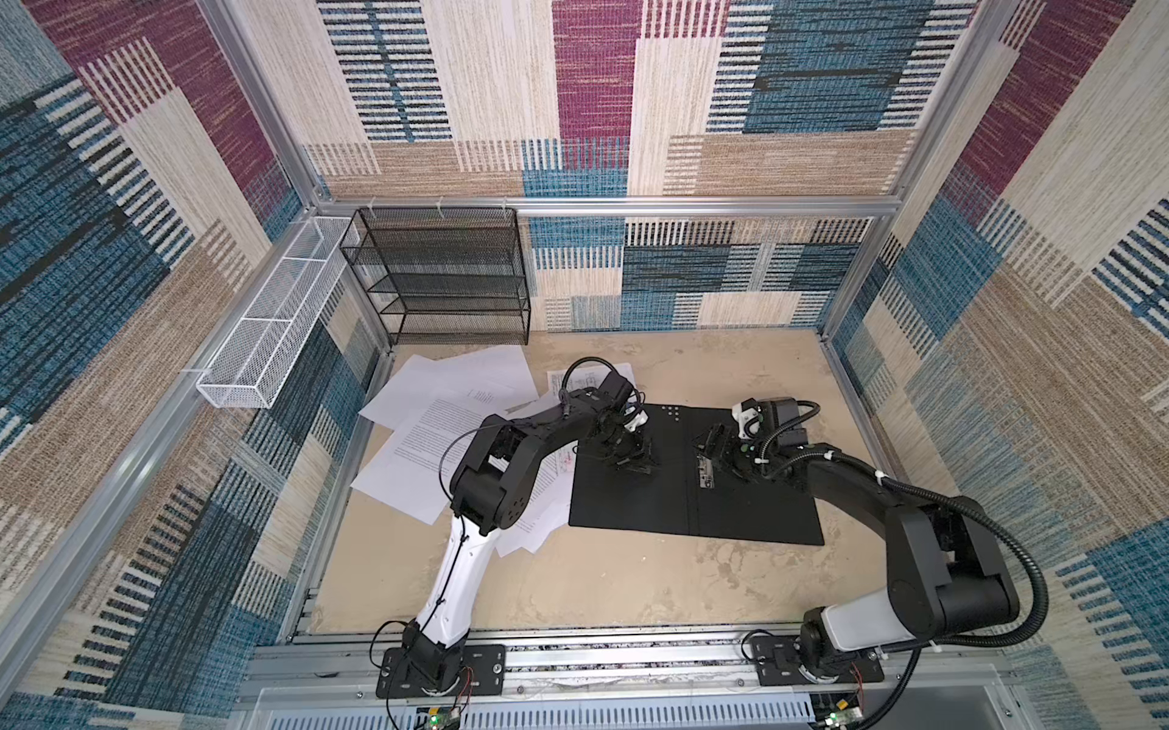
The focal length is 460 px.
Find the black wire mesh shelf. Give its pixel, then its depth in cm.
(434, 275), 112.7 cm
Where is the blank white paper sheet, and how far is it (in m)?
(419, 378), 1.159 m
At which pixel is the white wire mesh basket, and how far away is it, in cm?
(246, 369), 71.3 cm
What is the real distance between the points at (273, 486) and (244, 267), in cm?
38.2
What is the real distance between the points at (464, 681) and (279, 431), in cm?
54.7
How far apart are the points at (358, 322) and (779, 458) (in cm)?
101.0
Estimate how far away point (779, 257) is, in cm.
110.9
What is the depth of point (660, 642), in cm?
78.7
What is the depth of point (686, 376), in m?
1.15
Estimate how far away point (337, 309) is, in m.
1.05
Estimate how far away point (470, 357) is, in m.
1.20
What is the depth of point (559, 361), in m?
1.18
